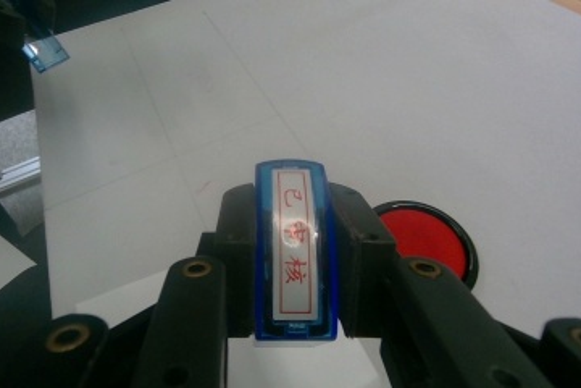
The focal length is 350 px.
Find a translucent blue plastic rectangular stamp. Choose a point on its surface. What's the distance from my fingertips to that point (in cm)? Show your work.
Where the fingertips would meet: pixel (285, 214), depth ≈ 11.2 cm
Translucent blue plastic rectangular stamp: pixel (294, 246), depth ≈ 8.6 cm
Forward = object depth − fingertip depth = 8.6 − 11.2 = -2.6 cm
Right of the fingertips ≈ 0.0 cm
Down from the fingertips ≈ 0.6 cm
Distance = √(forward² + right² + down²) = √((-2.6)² + 0.0² + 0.6²) = 2.7 cm
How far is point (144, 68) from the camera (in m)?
0.351
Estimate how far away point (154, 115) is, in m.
0.311
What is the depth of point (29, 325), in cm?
22.9
